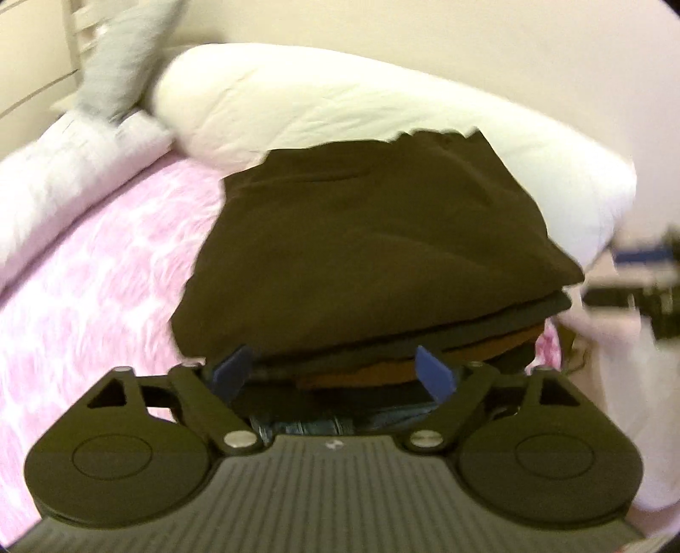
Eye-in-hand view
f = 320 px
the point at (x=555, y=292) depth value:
22.3 cm
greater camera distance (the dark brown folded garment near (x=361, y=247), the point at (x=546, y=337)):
The point at (x=546, y=337)
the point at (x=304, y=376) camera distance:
19.8 cm
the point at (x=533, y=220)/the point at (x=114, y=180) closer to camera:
The point at (x=533, y=220)
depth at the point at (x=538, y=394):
7.2 cm
